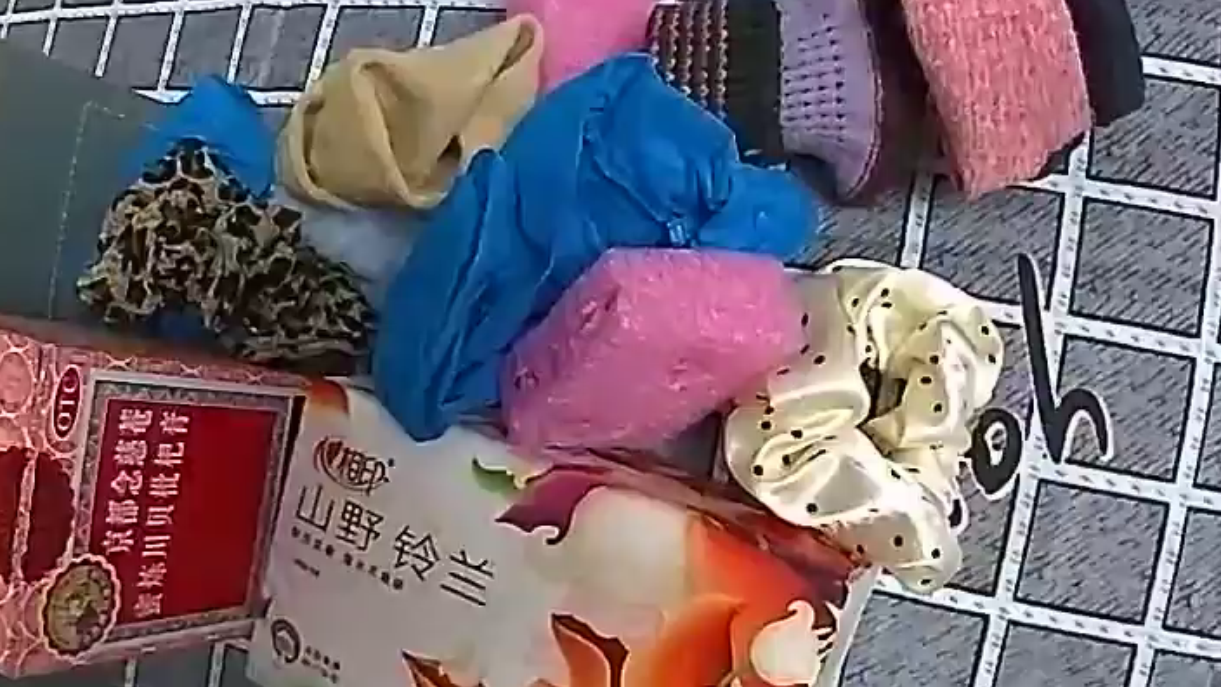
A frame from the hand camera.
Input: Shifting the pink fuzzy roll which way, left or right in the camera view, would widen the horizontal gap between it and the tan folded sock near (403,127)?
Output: right
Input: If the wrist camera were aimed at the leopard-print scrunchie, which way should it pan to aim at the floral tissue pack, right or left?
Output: right
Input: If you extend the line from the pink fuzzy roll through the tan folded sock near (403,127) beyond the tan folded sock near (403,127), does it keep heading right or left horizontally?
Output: left
